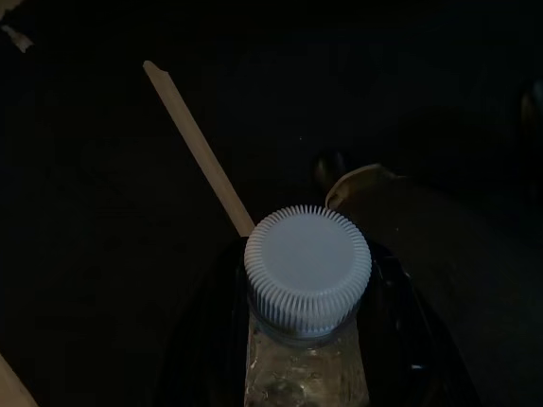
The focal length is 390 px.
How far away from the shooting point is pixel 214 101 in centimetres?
56.4

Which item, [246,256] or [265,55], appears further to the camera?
[265,55]

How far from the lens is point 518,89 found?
1.738 ft

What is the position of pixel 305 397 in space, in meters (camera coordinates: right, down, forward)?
(0.009, 0.053, 0.104)

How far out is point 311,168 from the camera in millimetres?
569

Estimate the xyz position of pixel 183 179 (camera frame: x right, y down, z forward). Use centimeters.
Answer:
(-13.4, -3.7, 59.0)

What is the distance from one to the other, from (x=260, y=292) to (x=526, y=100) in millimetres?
599

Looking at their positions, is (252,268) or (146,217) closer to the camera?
(252,268)

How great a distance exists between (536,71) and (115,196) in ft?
2.116

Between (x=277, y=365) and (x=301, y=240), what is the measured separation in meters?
0.033

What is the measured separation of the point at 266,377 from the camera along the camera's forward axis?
0.103 meters

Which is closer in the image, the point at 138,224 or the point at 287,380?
the point at 287,380

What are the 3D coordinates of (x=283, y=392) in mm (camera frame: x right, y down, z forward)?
(3, 52, 105)

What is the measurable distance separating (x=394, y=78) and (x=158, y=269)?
0.465 m

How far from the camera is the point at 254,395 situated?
0.105 metres

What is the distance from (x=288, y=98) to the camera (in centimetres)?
55.7

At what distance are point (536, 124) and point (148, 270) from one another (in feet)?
2.038

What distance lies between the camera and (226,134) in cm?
57.0

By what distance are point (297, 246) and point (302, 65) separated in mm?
511

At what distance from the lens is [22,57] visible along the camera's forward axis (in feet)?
1.944

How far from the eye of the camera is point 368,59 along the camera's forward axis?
0.542 meters
